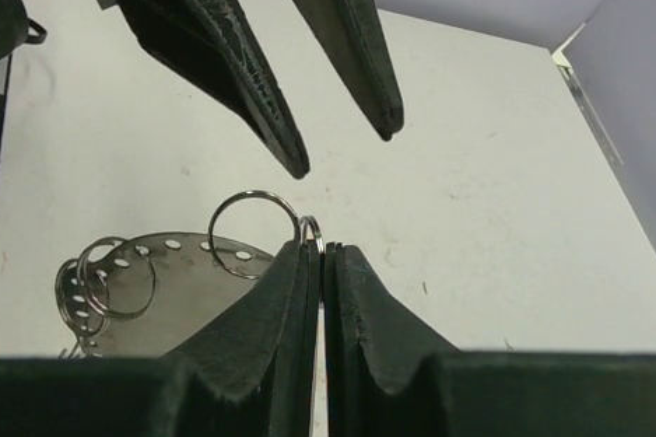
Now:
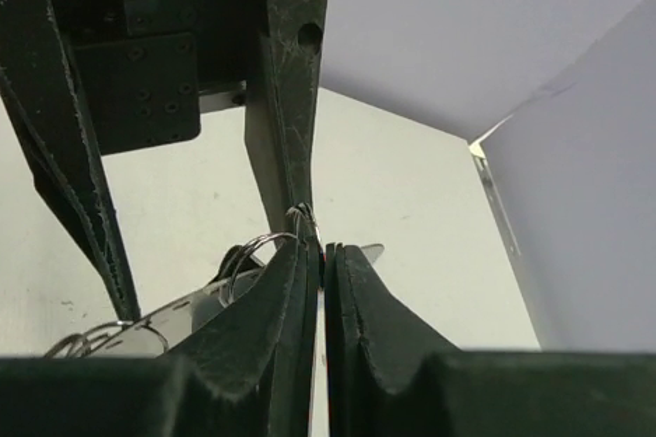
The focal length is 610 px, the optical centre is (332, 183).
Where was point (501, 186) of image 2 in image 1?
[592, 93]
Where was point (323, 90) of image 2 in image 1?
[387, 13]
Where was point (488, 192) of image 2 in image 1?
[579, 102]
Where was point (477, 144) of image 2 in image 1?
[560, 53]
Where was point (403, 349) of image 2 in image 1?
on the gripper
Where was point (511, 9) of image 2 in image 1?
out of view
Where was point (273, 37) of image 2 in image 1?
moved
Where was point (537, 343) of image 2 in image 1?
out of view
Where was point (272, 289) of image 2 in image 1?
on the gripper
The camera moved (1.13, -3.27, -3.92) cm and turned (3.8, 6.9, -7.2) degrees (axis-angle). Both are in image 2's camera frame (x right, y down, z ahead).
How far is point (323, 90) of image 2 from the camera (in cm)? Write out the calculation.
Same point in image 1: (387, 13)
Lens distortion: small
Without the rotation = (387, 13) rotated by (-3.8, -6.9, 7.2) degrees = (331, 60)
Parallax in y = 60 − 90 = -30 px
Pixels from centre = 60 − 183 = -123 px
Depth = (focal length × move down − pixels from centre × move ahead) ÷ parallax = (610 × (-3.27) − (-123) × (-3.92)) ÷ (-30) = (-1994.7 − 482.16) ÷ (-30) = -2476.86 ÷ (-30) = 82.6 cm
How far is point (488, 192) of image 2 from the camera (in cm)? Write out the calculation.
Same point in image 1: (579, 102)
Lens distortion: small
Without the rotation = (579, 102) rotated by (-3.8, -6.9, 7.2) degrees = (502, 171)
Parallax in y = 171 − 192 = -21 px
Pixels from centre = 171 − 183 = -12 px
Depth = (focal length × move down − pixels from centre × move ahead) ÷ parallax = (610 × (-3.27) − (-12) × (-3.92)) ÷ (-21) = (-1994.7 − 47.04) ÷ (-21) = -2041.74 ÷ (-21) = 97.2 cm
